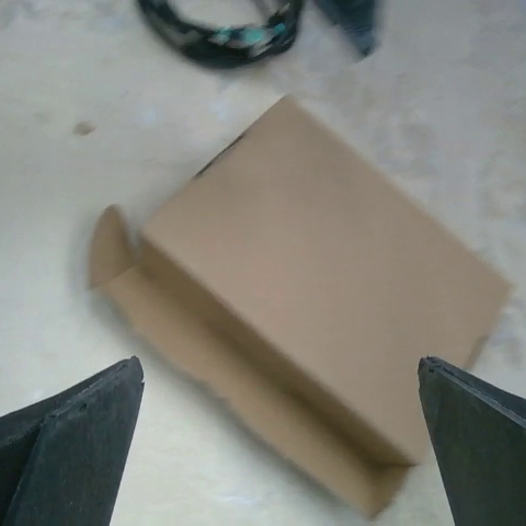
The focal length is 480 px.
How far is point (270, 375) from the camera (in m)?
0.361
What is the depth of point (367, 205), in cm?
39.3
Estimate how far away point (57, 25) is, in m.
0.442
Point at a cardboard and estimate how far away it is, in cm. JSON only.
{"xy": [299, 284], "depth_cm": 35.2}
